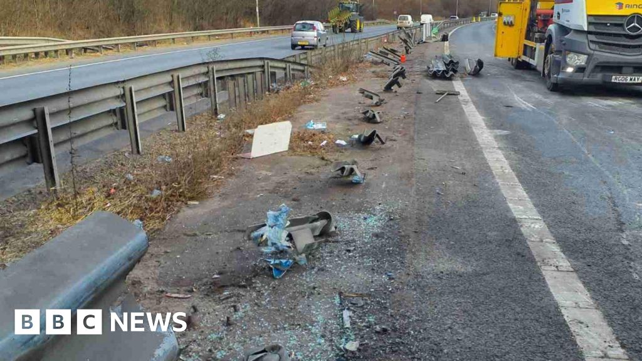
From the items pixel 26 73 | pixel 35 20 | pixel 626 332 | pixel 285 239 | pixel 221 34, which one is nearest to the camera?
pixel 626 332

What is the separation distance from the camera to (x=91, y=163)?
7.05 m

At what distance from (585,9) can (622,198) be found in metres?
8.85

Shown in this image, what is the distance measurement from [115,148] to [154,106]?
0.85m

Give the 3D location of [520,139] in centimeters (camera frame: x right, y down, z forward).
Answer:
(293, -60, 851)

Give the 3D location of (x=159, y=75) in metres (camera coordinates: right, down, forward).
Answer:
(-2.31, -1.50, 8.26)

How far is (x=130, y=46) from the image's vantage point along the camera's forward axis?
32.3 metres

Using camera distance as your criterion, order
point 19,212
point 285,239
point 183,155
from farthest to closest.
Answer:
point 183,155 → point 19,212 → point 285,239

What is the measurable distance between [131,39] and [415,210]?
28.7m

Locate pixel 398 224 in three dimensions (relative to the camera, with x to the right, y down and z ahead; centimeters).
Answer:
(67, 38, 501)

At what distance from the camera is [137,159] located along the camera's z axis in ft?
24.3

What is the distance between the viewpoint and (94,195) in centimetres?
573

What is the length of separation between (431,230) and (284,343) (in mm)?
2064

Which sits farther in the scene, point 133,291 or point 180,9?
point 180,9

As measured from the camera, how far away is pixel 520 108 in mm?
11523

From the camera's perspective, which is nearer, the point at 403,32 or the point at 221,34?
the point at 403,32

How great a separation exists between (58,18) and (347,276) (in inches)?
1436

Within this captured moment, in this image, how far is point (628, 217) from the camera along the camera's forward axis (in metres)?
5.18

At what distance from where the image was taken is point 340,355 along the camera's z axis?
311 cm

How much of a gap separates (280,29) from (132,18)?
16.1 metres

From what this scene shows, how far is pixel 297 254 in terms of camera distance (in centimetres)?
425

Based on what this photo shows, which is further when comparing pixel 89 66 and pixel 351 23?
pixel 351 23

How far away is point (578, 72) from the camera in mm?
13375
